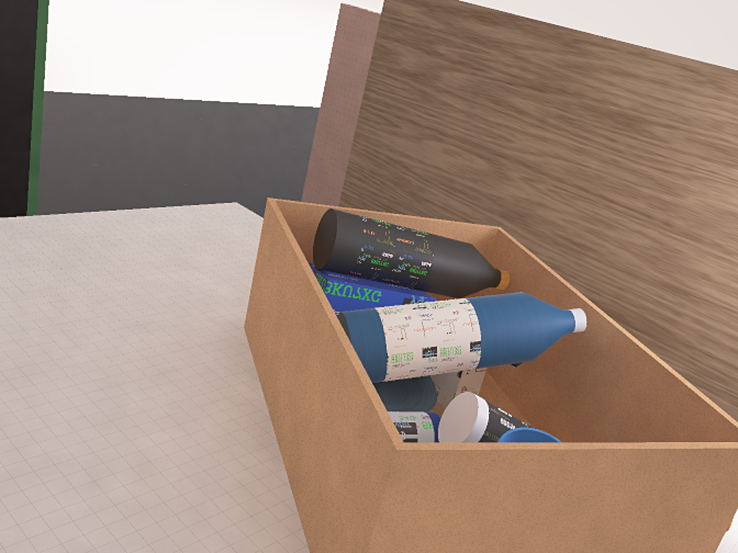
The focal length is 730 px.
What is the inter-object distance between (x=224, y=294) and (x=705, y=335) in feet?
2.970

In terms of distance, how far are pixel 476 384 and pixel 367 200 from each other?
0.961 metres

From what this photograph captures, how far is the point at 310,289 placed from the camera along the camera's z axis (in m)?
0.831

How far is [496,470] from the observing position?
0.610 m

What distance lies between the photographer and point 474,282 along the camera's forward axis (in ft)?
3.573

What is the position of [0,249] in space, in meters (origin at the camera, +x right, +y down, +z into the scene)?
(-0.613, -0.045, 1.225)

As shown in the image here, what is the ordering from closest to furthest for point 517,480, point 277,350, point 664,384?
point 517,480 → point 664,384 → point 277,350

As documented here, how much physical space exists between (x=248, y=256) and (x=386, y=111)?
0.624 m

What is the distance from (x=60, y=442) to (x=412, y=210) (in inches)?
45.76

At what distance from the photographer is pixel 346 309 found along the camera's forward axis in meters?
1.019

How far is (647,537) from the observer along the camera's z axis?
0.712m

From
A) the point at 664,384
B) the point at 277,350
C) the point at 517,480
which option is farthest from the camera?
the point at 277,350

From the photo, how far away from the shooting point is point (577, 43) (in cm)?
148.0

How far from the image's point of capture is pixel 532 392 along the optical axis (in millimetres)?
1081

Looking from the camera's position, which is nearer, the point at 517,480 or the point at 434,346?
the point at 517,480

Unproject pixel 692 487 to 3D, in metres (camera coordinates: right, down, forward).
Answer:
(0.314, 0.205, 0.699)

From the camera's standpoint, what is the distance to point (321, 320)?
781 mm

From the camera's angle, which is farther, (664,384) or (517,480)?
(664,384)

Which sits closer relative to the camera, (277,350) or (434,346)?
(434,346)

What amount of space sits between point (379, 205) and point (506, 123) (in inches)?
17.01

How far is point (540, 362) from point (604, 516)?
40.2 centimetres

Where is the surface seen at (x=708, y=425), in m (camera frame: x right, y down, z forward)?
(0.363, 0.159, 0.769)

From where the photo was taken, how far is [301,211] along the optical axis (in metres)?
1.098
